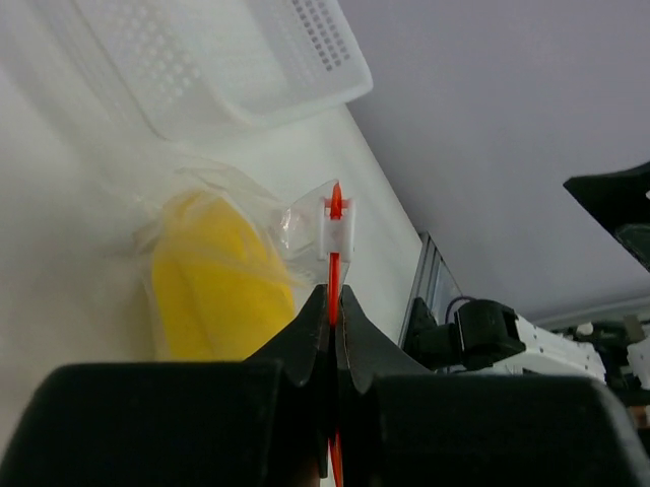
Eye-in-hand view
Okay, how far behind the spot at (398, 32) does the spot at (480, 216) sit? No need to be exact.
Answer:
12 cm
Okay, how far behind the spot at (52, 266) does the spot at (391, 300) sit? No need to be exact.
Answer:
37 cm
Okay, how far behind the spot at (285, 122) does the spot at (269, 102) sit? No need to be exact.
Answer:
18 cm
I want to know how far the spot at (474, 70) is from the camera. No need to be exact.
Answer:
65 cm
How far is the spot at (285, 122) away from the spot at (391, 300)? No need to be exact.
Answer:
36 cm
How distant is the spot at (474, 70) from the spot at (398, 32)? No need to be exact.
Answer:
14 cm
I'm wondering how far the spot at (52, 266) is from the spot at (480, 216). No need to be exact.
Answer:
72 cm
